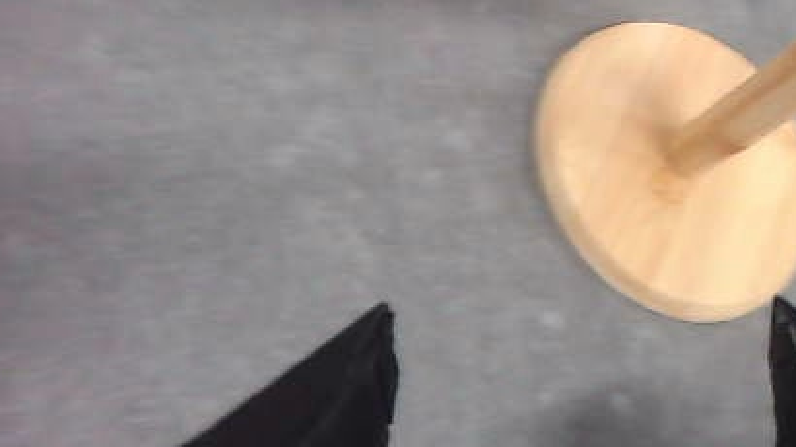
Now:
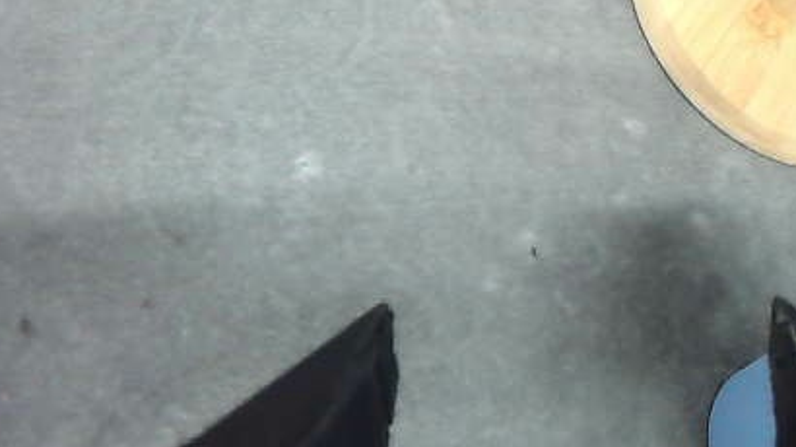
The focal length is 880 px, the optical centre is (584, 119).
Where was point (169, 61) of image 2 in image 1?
[109, 367]
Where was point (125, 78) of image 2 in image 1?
[70, 396]
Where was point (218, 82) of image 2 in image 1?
[157, 377]
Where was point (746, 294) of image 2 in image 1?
out of view
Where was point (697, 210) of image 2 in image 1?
[617, 391]
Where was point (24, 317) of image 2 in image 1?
out of view
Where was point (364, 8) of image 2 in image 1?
[287, 262]
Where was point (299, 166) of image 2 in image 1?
hidden
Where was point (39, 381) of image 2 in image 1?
out of view
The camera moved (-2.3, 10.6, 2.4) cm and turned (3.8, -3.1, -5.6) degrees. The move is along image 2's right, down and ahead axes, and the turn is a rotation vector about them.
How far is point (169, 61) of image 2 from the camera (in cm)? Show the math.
Match in image 1: (109, 367)
Lens distortion: small
Without the rotation = (109, 367) rotated by (-3.8, 3.1, 5.6) degrees = (136, 378)
Shift in y = 378 - 61 = 317 px
Pixels from centre = 378 - 119 = 259 px
Depth = (focal length × move down - pixels from centre × move ahead) / shift = (880 × 10.6 - 259 × 2.4) / 317 = (9328 - 621.6) / 317 = 8706.4 / 317 = 27.5 cm
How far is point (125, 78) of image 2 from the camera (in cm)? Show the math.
Match in image 1: (70, 396)
Lens distortion: small
Without the rotation = (70, 396) rotated by (-3.8, 3.1, 5.6) degrees = (95, 403)
Shift in y = 403 - 78 = 325 px
Pixels from centre = 403 - 119 = 284 px
Depth = (focal length × move down - pixels from centre × move ahead) / shift = (880 × 10.6 - 284 × 2.4) / 325 = (9328 - 681.6) / 325 = 8646.4 / 325 = 26.6 cm
